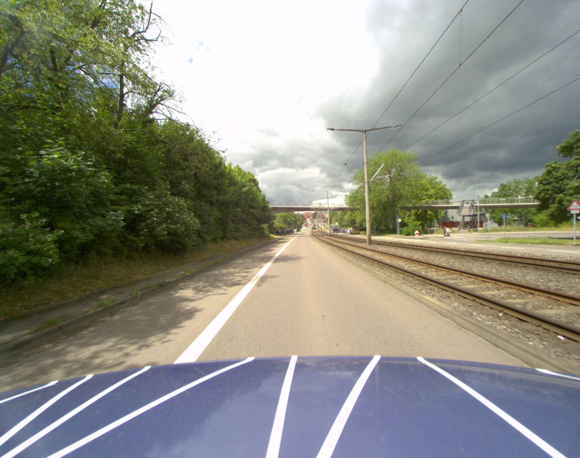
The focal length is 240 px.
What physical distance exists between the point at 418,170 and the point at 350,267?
4330cm

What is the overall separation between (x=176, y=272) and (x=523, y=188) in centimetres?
8198

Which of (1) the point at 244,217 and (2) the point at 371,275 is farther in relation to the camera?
(1) the point at 244,217

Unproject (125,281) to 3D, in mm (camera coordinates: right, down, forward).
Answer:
(-5243, 1667, 7931)

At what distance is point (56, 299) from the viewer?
5.72 meters

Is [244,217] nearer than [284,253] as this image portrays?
No

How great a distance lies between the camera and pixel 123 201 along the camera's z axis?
8844 millimetres

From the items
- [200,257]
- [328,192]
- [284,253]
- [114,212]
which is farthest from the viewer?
[328,192]

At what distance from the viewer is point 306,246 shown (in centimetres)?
2435

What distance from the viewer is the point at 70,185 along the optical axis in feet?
19.9

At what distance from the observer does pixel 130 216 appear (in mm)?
8845

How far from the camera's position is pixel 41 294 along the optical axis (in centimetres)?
567

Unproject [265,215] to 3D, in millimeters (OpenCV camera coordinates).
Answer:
(-3707, -2064, 37534)

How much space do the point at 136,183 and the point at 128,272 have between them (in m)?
3.50

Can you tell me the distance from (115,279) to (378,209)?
50113 millimetres

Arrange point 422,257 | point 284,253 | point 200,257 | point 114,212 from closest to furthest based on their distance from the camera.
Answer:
point 114,212
point 422,257
point 200,257
point 284,253

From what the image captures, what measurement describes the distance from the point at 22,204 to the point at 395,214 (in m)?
52.1

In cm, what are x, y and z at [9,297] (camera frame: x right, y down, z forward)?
(-580, 143, 518)

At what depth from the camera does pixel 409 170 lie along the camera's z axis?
149 feet

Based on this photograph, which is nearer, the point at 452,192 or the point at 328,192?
the point at 328,192

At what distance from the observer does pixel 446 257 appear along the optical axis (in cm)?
1130

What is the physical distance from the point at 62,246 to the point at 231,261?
8.48 metres

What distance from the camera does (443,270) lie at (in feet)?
27.5
